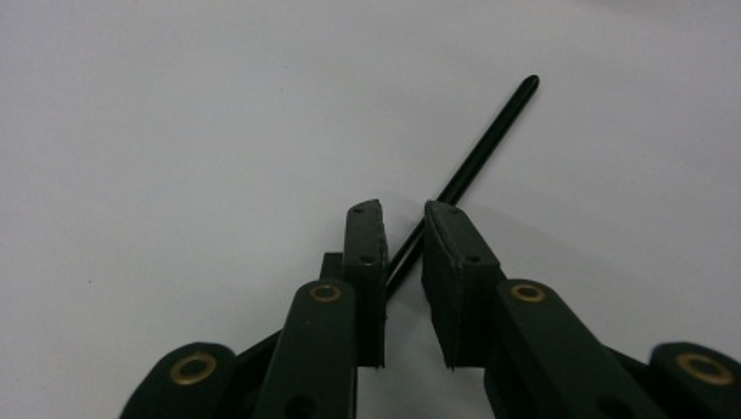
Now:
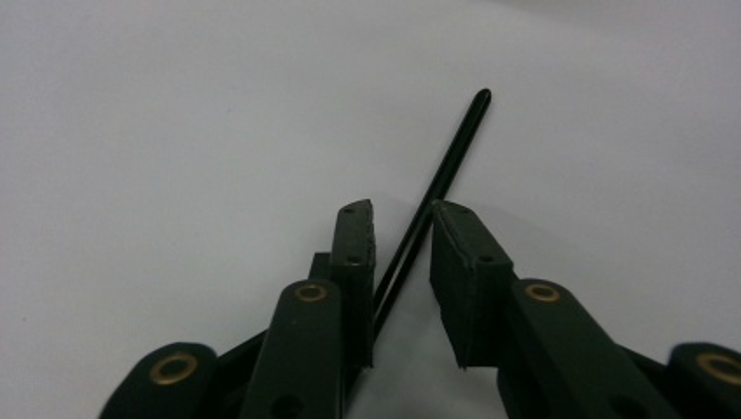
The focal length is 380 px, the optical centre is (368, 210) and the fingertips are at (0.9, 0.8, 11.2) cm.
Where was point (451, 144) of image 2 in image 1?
[482, 137]
